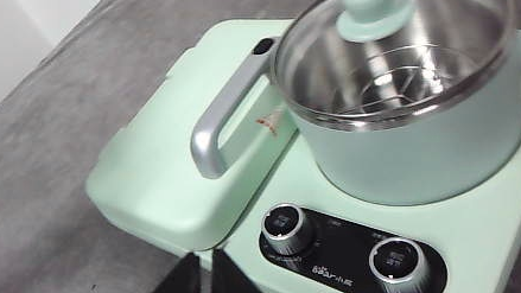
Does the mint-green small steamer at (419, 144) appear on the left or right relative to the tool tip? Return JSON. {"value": "right"}
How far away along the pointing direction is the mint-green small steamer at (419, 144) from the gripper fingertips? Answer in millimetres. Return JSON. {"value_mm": 201}
